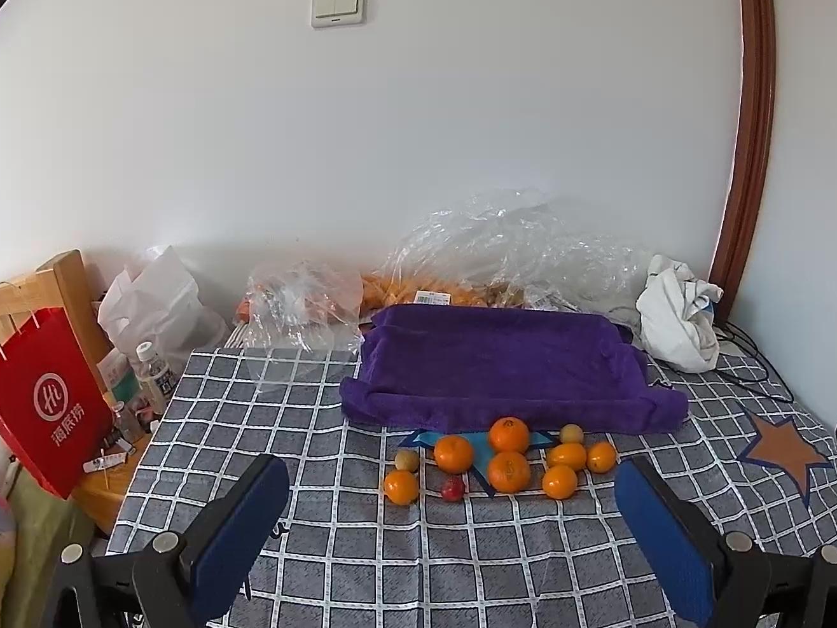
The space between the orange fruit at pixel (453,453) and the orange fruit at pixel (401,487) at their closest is 34 millimeters.
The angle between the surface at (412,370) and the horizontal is 26°.
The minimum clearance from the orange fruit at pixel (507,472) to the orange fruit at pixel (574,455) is 32 millimeters.
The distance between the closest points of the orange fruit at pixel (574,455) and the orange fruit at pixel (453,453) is 77 millimeters.
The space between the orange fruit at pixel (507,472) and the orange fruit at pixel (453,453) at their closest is 19 millimeters.
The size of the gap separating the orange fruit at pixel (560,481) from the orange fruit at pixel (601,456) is 31 millimeters.
